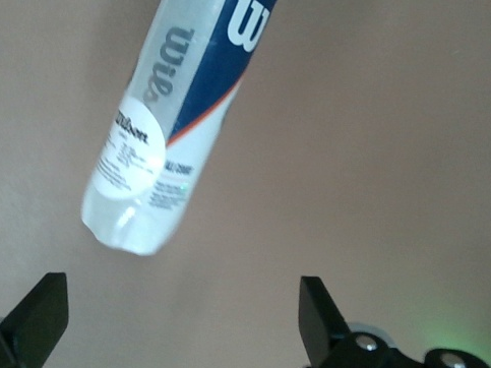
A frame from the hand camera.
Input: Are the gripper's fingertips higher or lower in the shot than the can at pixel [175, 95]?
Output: lower
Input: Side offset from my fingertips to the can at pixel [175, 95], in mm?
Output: left 11mm
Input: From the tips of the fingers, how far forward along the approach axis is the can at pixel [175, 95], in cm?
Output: 9.8cm
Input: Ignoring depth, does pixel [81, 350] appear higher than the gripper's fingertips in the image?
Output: no
